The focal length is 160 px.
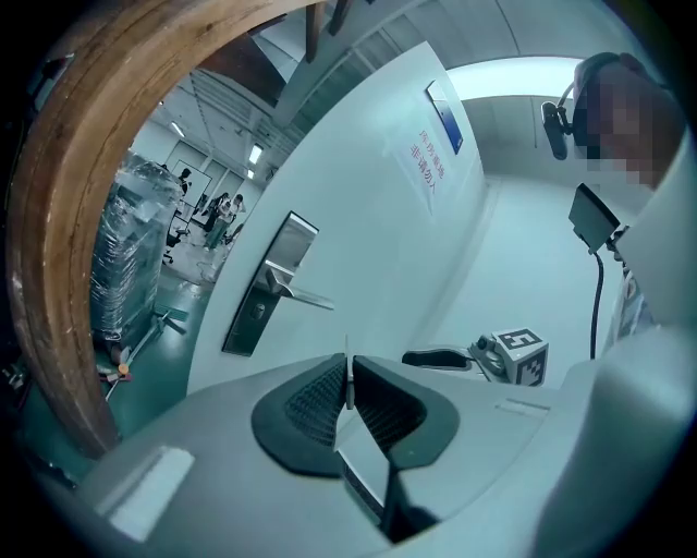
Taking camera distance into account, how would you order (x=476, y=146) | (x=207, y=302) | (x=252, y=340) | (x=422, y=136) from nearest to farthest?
(x=207, y=302) < (x=252, y=340) < (x=422, y=136) < (x=476, y=146)

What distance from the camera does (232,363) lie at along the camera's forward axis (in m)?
0.313

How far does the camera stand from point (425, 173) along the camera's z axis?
17.13 inches

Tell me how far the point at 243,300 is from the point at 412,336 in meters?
0.752

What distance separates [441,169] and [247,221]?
24.38 inches

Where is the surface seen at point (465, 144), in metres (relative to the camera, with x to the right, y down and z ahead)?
(0.521, -0.586, 0.514)

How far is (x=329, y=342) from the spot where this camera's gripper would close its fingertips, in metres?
0.379

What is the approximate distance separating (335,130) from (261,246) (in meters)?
0.272

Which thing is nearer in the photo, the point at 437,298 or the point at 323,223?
the point at 323,223

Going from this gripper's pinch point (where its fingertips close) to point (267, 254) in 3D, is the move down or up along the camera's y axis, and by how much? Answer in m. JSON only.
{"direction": "up", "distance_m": 0.094}

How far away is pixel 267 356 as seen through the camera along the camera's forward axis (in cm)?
36.1

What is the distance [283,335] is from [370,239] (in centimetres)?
31.9

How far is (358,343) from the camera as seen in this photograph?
21.13 inches

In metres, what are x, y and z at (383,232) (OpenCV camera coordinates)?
(0.096, -0.118, 0.425)

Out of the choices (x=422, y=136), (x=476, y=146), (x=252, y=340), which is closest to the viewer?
(x=252, y=340)

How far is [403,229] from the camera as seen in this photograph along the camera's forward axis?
462mm

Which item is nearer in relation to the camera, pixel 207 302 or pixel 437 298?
pixel 207 302

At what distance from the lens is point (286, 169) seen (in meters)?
0.250

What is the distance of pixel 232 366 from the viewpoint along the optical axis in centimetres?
31.5

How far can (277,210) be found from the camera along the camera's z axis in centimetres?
26.9

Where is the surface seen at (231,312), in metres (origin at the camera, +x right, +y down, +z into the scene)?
(-0.228, 0.070, 0.279)

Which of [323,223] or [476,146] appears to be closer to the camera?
[323,223]

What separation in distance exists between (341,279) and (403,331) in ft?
1.500

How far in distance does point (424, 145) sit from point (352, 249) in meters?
0.399

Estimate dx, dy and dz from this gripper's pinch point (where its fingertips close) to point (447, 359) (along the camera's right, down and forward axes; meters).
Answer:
(0.142, 0.071, 0.101)

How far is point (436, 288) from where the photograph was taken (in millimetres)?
724

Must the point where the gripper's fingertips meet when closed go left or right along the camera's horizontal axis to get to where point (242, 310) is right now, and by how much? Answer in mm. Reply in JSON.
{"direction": "left", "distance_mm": 213}
